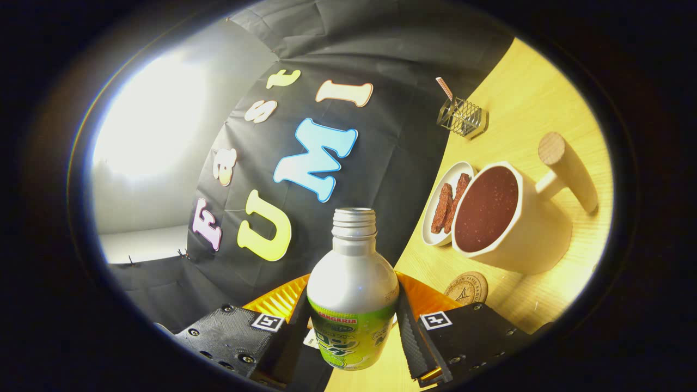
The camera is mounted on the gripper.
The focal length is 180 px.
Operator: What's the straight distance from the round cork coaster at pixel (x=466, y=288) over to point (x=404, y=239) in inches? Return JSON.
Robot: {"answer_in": 17.5}
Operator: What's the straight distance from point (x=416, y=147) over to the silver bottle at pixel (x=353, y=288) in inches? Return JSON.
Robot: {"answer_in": 25.3}
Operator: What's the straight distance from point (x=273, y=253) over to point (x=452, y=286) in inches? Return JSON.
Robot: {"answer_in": 27.7}
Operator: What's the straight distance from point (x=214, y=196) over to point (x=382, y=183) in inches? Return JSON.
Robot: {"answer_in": 36.2}
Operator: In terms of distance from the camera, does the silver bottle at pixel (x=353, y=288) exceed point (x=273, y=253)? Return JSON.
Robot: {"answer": false}
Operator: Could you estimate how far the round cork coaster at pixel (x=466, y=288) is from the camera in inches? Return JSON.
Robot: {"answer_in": 6.4}
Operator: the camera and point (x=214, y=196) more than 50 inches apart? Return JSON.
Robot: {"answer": false}
